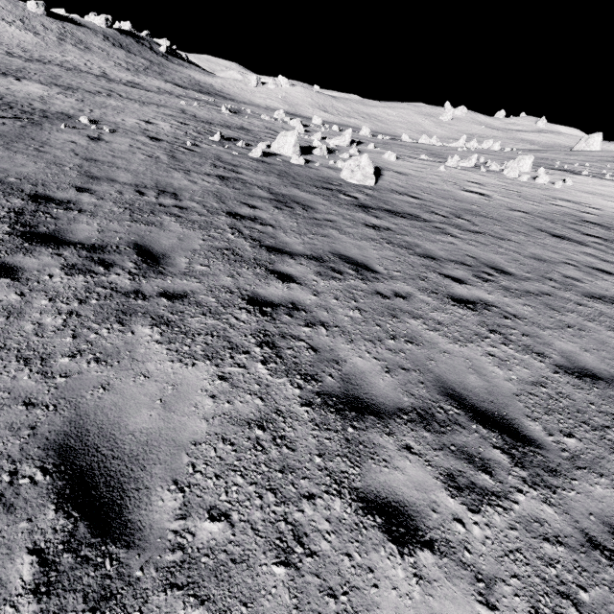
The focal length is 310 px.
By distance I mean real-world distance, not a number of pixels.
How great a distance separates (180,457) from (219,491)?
0.46m

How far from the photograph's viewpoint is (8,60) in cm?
3069

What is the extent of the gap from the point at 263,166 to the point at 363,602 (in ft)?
48.8

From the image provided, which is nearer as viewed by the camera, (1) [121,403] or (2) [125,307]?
(1) [121,403]

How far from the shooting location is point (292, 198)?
10477 mm

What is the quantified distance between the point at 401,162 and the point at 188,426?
2432cm

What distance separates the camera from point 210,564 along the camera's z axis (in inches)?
83.4

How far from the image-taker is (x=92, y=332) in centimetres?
369

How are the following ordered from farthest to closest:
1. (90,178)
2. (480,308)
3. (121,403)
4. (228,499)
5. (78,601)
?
(90,178) > (480,308) > (121,403) > (228,499) > (78,601)

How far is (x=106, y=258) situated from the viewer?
512 centimetres

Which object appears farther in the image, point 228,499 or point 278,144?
point 278,144

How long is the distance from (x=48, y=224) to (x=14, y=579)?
583 centimetres

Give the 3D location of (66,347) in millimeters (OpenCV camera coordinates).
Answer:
(-2683, 455, 3428)

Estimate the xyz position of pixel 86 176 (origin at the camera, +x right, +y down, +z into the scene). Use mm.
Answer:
(-6046, -3596, 8430)

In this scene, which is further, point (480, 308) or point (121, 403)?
point (480, 308)

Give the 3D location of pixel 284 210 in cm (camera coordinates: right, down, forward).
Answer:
(-67, -287, 915)

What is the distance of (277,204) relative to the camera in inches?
375

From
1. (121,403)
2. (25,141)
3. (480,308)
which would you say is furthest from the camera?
(25,141)

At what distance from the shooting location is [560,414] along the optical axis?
4.03 metres

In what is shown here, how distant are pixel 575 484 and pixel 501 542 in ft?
4.32

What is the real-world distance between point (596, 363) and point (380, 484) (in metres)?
4.91

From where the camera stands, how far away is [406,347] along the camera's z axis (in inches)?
182

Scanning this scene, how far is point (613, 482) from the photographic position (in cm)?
331
